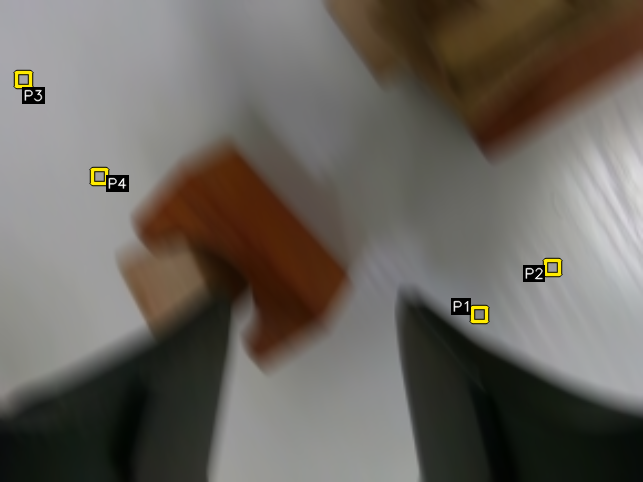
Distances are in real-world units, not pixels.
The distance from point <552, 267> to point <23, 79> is 0.191m.
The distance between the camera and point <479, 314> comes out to 0.164m.
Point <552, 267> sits 0.151m from the camera.
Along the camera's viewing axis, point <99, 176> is 0.191m out.
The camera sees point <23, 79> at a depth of 0.185m.
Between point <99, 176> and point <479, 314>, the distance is 0.143m.
